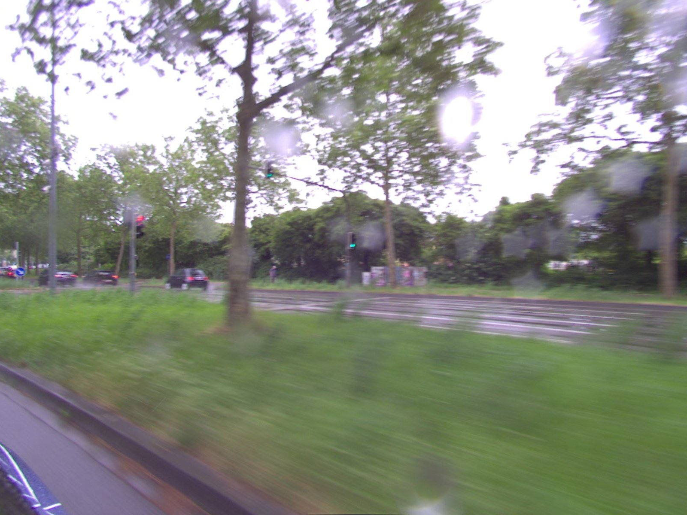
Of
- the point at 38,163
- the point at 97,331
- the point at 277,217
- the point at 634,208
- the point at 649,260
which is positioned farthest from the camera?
the point at 38,163

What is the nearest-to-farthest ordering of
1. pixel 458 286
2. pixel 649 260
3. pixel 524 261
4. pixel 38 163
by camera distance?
pixel 649 260, pixel 524 261, pixel 458 286, pixel 38 163

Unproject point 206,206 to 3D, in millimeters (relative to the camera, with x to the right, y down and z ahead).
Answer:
(-10139, -3715, 32152)

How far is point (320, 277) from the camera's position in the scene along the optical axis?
35.1 metres

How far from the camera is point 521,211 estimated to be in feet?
77.0

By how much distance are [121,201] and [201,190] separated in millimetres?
12941

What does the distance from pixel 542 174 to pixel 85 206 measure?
4388 cm

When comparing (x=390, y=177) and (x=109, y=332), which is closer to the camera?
(x=109, y=332)

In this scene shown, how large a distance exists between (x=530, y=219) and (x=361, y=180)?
9.66 meters

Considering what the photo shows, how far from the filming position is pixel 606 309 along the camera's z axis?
14.0 m

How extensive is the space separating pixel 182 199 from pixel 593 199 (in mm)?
29312

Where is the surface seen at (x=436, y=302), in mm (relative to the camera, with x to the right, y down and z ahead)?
(4071, 1926, 18715)

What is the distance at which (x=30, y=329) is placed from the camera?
8.33 m

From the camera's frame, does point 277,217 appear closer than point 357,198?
No

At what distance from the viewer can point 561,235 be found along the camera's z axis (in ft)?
73.5

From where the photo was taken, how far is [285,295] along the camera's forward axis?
25.9 m

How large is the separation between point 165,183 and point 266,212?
370 inches

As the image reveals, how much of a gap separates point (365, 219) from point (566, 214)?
13.1 meters

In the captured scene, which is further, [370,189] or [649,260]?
[370,189]

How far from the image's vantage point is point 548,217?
22.9 meters

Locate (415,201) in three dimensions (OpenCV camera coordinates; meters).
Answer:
(4.01, -3.02, 23.52)

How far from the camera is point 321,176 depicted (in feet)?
81.7

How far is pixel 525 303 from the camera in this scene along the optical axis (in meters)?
16.2
